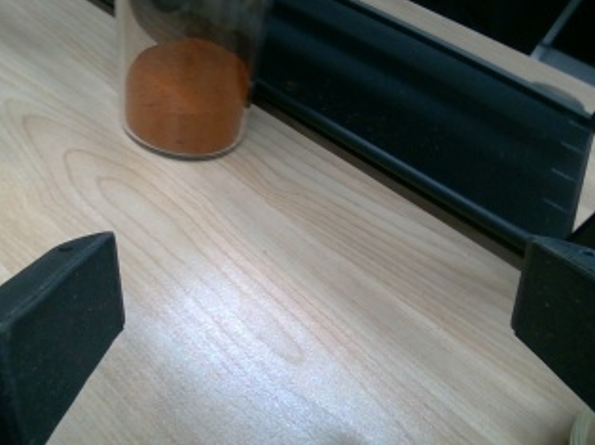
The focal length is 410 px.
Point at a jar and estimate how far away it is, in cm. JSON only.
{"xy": [190, 31], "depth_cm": 20.8}
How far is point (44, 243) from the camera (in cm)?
19.6
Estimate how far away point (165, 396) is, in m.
0.160
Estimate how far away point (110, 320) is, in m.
0.087
